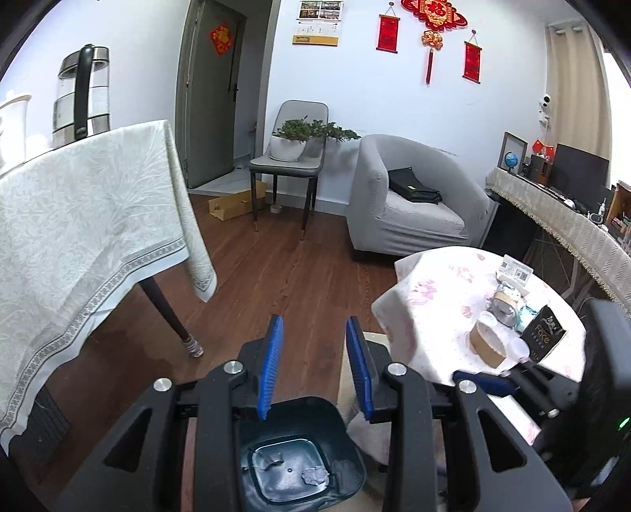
Comparing how far the point at x=355, y=208 and the point at x=125, y=352 are from the camera, the farther is the point at x=355, y=208.
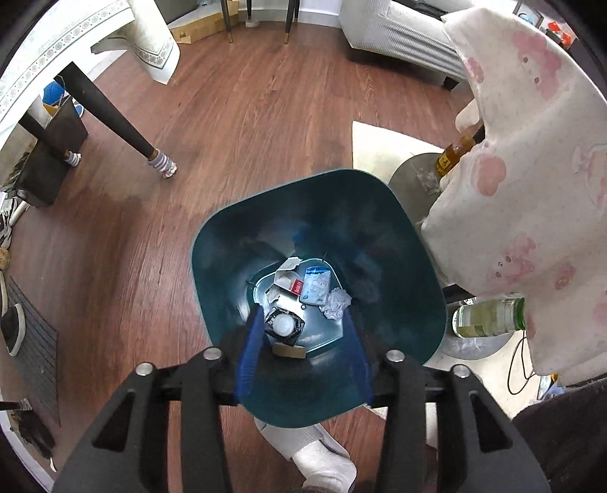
Comparing how far the point at x=326, y=80 and the point at x=444, y=237 are from the camera, the farther is the point at x=326, y=80.
